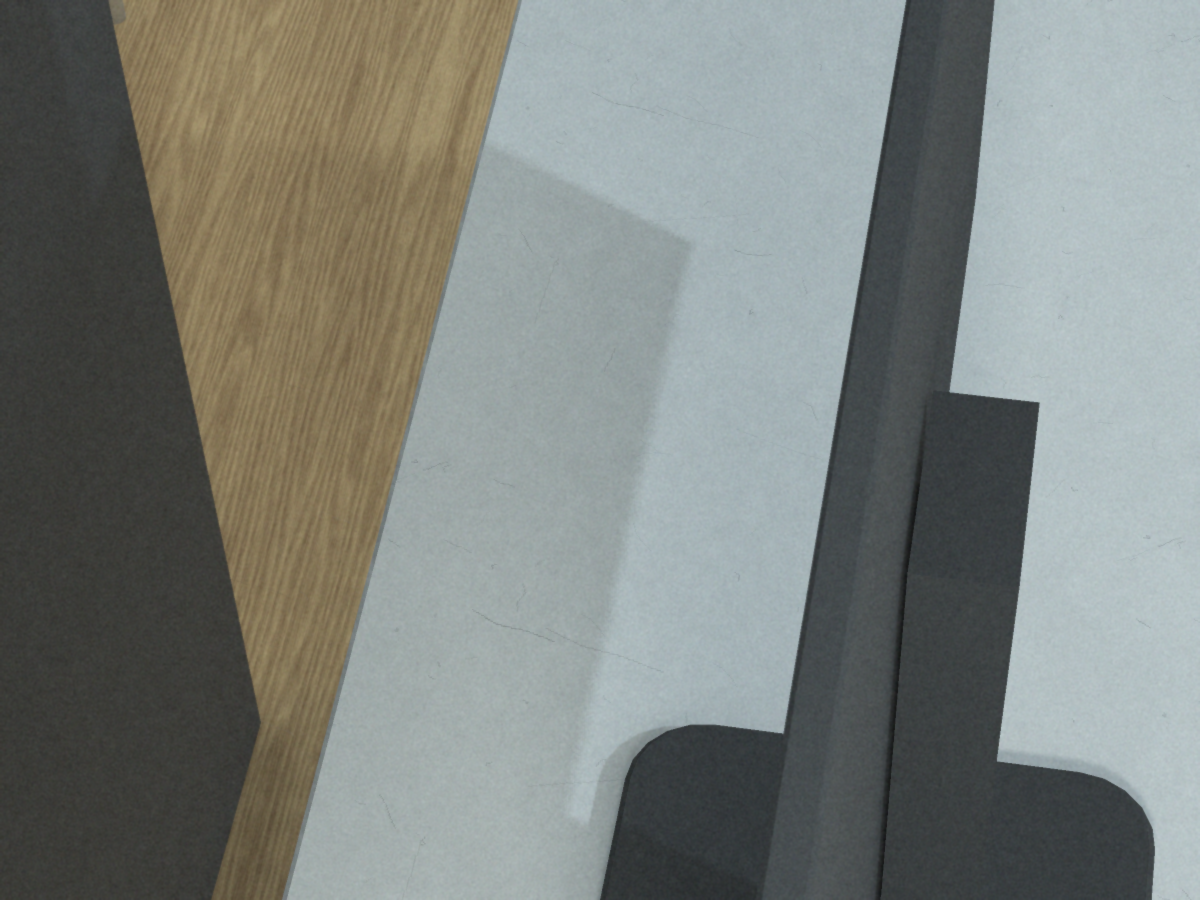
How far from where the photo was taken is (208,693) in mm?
1693

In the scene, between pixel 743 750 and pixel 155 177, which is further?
pixel 155 177

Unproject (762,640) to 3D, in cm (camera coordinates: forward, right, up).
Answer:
(98.8, 5.5, -6.5)

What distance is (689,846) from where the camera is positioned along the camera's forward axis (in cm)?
92.5

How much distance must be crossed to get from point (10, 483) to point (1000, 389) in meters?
0.479

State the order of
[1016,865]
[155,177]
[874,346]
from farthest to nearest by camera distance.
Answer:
[155,177]
[1016,865]
[874,346]

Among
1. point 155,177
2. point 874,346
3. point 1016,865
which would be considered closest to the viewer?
point 874,346

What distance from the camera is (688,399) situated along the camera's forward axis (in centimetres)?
105.8

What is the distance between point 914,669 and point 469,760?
1.009ft

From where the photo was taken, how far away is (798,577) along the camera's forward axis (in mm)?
1005

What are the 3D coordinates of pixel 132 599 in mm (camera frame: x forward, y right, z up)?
(1516, -243, -78)

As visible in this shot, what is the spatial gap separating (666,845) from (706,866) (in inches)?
0.58

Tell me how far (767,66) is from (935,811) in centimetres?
50.8

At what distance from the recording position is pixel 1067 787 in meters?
0.935

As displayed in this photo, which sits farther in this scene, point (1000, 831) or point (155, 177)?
point (155, 177)

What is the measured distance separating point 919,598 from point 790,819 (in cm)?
23.8

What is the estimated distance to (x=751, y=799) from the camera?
0.936m

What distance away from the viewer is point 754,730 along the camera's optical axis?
954 millimetres

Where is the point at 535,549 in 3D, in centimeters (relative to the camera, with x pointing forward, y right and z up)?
(101.6, -2.2, -3.5)

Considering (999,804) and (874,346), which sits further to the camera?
(999,804)

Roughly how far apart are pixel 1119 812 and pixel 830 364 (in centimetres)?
21.7

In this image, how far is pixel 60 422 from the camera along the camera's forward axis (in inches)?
53.78

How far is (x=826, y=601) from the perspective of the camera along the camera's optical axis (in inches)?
17.80
